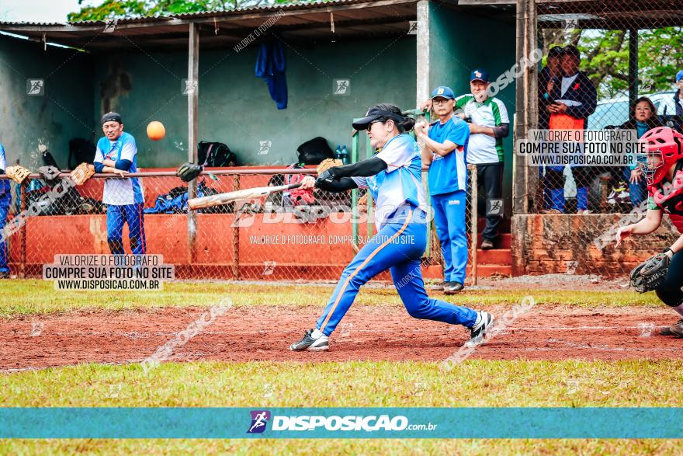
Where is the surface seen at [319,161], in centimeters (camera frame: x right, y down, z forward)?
(-44, -132, 1834)

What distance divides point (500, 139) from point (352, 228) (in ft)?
8.49

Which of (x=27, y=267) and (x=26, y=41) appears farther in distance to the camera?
(x=26, y=41)

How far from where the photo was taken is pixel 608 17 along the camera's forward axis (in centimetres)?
1502

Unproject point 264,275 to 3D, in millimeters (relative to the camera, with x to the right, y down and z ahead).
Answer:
(-1227, 752, 14758)

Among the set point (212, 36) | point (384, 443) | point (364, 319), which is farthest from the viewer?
point (212, 36)

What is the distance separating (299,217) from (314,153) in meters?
4.18

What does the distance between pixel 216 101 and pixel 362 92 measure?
3493mm

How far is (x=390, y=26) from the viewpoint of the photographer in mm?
17656

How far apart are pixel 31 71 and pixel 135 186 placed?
24.4 ft

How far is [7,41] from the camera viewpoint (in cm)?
1862

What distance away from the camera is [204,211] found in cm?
1552

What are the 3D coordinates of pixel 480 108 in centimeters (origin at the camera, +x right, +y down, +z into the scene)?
(208, -180, 1397)

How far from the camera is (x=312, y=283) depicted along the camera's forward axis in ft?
45.1

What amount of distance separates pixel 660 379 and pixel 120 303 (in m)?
7.12

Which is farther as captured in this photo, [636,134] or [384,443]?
[636,134]

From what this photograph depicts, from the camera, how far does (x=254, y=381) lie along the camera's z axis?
18.7ft

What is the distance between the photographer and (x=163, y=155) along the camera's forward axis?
20.6 metres

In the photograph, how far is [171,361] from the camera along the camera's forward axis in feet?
21.8

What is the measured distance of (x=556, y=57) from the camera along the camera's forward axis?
44.5 ft

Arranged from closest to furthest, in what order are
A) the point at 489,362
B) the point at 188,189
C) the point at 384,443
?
the point at 384,443 < the point at 489,362 < the point at 188,189

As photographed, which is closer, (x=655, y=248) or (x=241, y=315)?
(x=241, y=315)

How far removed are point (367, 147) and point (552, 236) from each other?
303 centimetres
